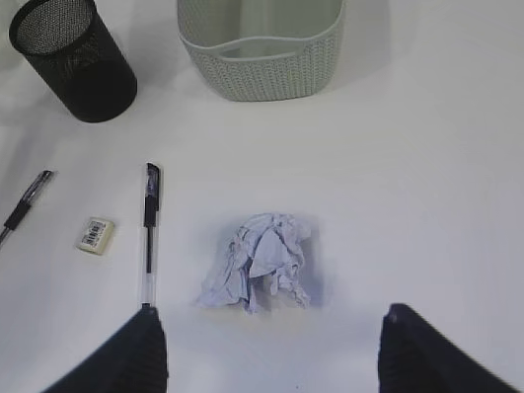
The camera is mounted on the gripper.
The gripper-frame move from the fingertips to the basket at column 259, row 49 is 0.1 inches left, 1.3 inches up and 13.3 inches forward.
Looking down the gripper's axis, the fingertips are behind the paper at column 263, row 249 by 9.6 inches.
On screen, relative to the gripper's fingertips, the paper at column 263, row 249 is higher.
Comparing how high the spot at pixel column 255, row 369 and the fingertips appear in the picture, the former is lower.
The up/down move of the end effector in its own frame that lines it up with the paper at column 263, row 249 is 4.3 inches down.
